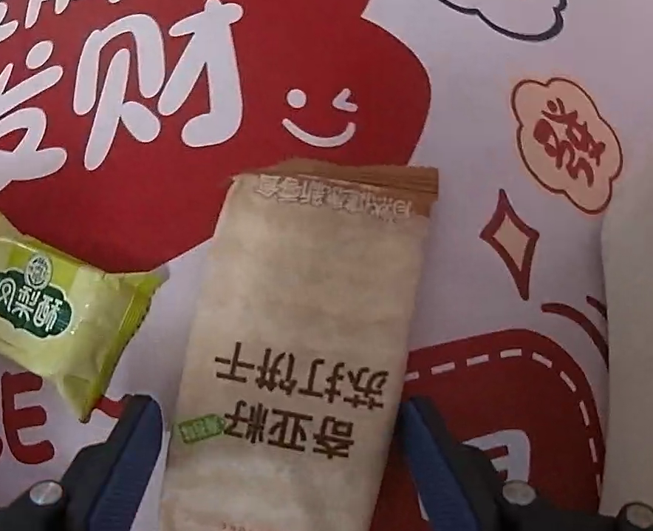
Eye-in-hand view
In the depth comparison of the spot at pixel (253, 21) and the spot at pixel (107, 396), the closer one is the spot at pixel (107, 396).
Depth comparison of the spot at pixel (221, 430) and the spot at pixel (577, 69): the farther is the spot at pixel (577, 69).
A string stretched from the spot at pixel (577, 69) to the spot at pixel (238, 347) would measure 17 cm.
